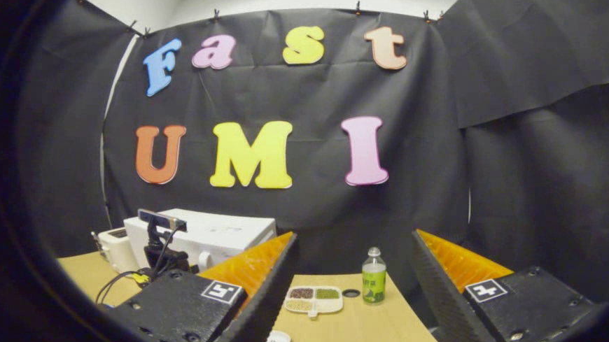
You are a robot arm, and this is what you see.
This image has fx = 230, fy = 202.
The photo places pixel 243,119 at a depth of 0.884 m.
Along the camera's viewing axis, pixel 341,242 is 0.806 m out.
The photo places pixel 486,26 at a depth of 0.477 m.
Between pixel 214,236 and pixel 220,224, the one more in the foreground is pixel 214,236.
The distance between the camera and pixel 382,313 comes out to 0.455 m.
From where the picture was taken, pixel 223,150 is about 0.884 m away.
